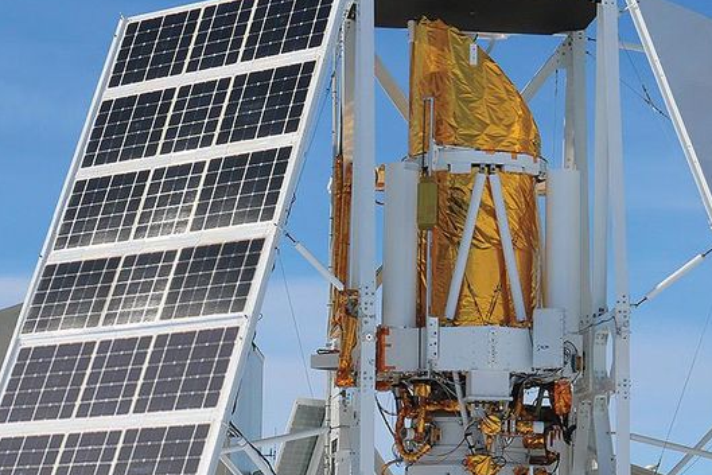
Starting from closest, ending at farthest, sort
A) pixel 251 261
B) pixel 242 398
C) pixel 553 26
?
pixel 251 261
pixel 553 26
pixel 242 398

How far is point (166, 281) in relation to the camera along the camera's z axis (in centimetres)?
1525

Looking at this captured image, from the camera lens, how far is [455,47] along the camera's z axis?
1631cm

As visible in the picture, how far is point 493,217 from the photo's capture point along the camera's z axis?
15.7 m

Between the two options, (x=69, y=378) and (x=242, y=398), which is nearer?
(x=69, y=378)

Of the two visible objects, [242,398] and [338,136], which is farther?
[242,398]

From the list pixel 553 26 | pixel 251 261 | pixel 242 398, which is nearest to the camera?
pixel 251 261

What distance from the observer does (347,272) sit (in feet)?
52.2

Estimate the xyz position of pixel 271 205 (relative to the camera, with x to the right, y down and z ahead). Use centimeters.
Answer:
(-76, -29, 1476)

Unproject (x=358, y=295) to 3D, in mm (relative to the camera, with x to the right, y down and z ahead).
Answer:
(25, 538, 15211)

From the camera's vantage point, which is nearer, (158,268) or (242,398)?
(158,268)

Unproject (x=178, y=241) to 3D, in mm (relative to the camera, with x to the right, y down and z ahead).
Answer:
(-1669, 39, 15447)

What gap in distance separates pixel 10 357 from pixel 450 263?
433cm

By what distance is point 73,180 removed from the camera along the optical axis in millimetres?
16882

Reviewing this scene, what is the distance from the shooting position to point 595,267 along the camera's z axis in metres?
16.1

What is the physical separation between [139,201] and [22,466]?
9.55 ft

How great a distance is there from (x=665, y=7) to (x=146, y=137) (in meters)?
5.41

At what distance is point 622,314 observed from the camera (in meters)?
15.2

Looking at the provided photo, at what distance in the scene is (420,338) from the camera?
608 inches

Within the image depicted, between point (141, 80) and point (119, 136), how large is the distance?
0.72 m

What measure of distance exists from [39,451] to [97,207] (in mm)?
2762

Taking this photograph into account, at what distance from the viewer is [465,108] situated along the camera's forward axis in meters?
16.1

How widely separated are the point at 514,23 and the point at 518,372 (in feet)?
12.9
